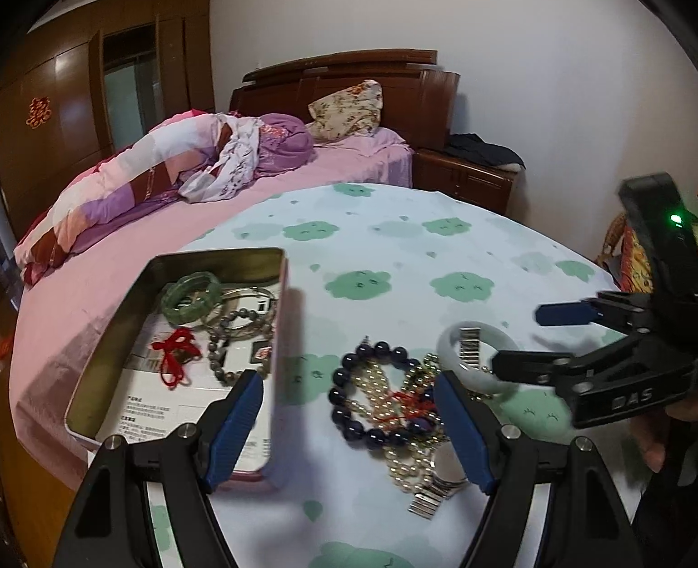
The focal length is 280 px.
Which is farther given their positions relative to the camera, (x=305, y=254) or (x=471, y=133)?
(x=471, y=133)

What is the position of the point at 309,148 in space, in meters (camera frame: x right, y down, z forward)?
(-0.170, -0.589, 1.101)

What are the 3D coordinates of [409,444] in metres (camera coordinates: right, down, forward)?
(0.036, 0.094, 0.143)

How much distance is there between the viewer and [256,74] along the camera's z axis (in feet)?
5.95

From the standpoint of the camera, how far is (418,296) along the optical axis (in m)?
0.26

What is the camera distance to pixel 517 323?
0.23 metres

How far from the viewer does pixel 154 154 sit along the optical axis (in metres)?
0.73

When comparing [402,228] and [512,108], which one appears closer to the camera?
[402,228]

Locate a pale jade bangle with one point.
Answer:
(476, 360)

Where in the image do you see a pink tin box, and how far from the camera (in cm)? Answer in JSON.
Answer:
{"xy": [277, 314], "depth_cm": 18.0}

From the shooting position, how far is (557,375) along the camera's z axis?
0.326 ft

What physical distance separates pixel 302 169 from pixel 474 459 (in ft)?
3.72

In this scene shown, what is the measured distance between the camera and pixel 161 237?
66.6cm

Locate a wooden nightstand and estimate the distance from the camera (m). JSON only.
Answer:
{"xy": [467, 182], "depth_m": 1.188}

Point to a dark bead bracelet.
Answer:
(367, 396)

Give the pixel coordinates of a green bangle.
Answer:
[191,296]

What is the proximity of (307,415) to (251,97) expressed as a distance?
2.56 meters

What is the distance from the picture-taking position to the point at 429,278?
0.28 metres

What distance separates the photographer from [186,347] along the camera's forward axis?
191 millimetres

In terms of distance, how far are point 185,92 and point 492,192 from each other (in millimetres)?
3096

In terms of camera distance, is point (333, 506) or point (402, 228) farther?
point (402, 228)

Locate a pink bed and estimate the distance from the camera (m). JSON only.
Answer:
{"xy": [131, 241], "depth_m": 0.667}

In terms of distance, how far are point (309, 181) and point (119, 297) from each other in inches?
28.37
